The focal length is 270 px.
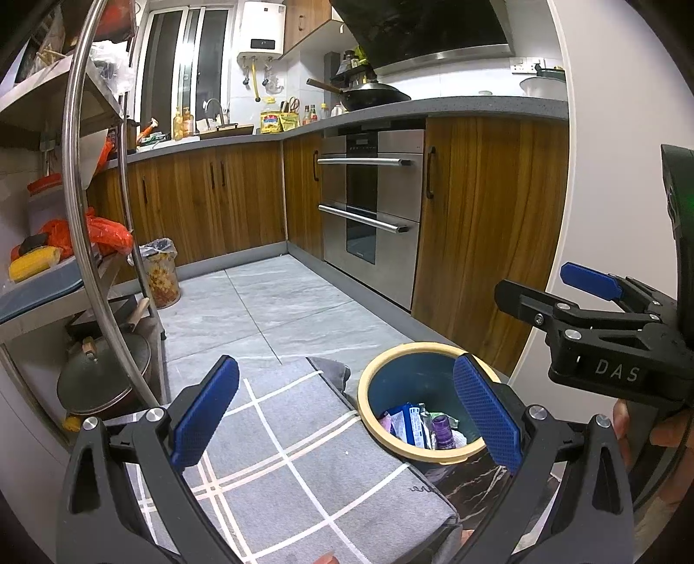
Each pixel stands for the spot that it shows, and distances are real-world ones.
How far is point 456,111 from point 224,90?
194.1cm

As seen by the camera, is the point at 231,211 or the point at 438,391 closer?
the point at 438,391

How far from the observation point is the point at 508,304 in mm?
126

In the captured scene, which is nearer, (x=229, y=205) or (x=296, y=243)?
(x=229, y=205)

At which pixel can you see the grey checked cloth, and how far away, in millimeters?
[282, 455], 329 millimeters

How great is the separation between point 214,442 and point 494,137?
828 mm

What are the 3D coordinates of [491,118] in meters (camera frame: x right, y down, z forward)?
(0.346, -0.389, 0.464)

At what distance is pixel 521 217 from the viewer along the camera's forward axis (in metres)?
0.494

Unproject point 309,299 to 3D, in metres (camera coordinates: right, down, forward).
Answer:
(-0.159, 0.067, 1.231)

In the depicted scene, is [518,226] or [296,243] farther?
[296,243]

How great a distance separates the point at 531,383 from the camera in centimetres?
44.6

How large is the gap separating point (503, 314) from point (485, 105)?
513 mm

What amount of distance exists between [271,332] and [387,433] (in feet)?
2.415

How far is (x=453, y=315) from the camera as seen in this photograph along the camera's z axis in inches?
29.23

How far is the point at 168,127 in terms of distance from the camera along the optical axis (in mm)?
1460

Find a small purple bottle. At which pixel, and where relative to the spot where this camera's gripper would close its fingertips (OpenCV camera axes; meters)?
(443, 429), offset (0.192, 0.245, 0.304)

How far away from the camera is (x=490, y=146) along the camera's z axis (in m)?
0.499

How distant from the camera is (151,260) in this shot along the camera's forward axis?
100.4 cm

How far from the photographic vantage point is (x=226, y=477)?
0.923 feet
